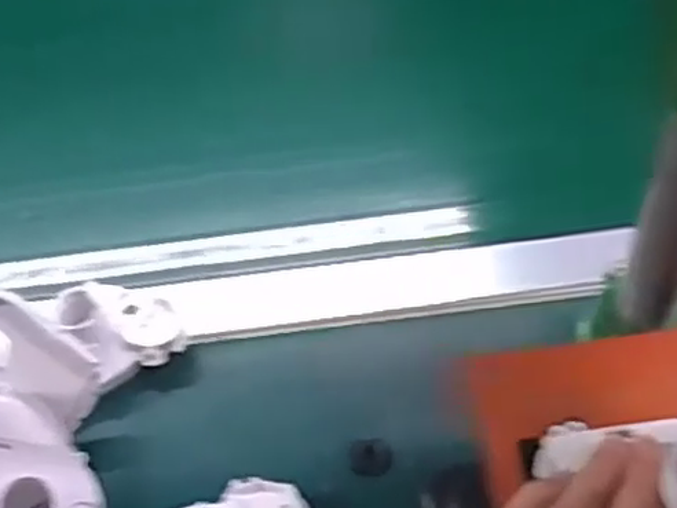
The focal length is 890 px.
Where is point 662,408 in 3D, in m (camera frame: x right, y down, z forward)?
(0.130, 0.062, 0.354)

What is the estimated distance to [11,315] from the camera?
0.430 m

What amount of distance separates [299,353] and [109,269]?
0.393ft

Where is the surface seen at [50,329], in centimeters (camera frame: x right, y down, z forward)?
(-14.2, 3.8, 43.4)

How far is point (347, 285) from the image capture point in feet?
1.647

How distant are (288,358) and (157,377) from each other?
71 millimetres

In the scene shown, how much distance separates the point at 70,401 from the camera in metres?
0.441

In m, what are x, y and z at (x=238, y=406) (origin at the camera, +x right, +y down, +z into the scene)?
(-0.053, 0.081, 0.464)

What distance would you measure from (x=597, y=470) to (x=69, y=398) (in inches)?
10.22

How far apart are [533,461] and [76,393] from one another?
0.233 meters

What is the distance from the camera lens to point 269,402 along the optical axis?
0.466 metres

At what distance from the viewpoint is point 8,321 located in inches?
16.96

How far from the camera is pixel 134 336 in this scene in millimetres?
452

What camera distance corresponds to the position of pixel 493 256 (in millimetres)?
496

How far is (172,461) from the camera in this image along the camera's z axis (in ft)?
1.426

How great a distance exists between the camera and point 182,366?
476 mm

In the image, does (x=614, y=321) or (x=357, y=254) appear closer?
(x=614, y=321)

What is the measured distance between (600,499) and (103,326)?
0.848ft

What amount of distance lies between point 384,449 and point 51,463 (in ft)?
0.512
